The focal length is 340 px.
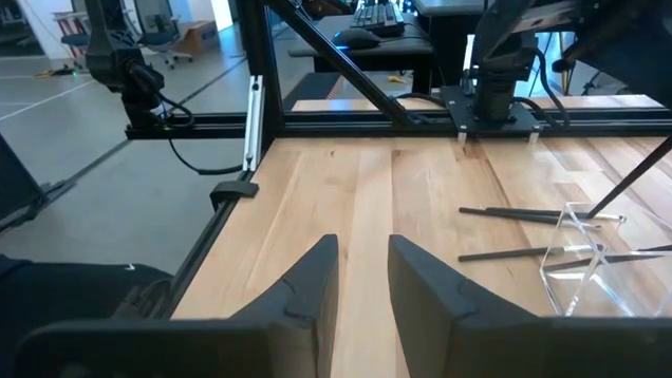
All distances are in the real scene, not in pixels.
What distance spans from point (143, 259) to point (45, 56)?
4.960 m

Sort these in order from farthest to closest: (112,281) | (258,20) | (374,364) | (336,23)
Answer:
(336,23)
(112,281)
(258,20)
(374,364)

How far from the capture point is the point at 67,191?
2.014m

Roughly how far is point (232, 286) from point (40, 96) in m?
4.661

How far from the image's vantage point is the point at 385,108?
54.1 cm

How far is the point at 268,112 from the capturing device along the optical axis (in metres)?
0.554

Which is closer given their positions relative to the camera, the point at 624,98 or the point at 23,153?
the point at 624,98

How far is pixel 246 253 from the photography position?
1.175 feet

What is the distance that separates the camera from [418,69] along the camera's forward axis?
83.4cm

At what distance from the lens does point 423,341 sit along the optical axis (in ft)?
0.257

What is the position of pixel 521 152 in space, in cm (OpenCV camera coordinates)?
(26.8, -5.3, 49.6)

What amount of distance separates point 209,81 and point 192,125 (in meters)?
3.393

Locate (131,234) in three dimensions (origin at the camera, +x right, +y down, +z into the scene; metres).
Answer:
(-0.994, 0.223, 1.648)

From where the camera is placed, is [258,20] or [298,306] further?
[258,20]

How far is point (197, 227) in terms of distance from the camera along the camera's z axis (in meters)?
1.657

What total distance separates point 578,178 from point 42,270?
81.3 cm

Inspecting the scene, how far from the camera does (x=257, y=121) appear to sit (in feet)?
1.698

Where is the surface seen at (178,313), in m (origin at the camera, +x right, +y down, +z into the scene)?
(-0.140, 0.110, 0.301)

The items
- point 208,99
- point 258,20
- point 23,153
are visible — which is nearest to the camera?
point 258,20

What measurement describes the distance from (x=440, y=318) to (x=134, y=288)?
0.285 meters

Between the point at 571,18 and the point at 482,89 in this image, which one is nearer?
the point at 571,18

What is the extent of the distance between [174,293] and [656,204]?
52.3 centimetres

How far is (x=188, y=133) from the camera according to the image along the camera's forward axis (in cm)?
60.5
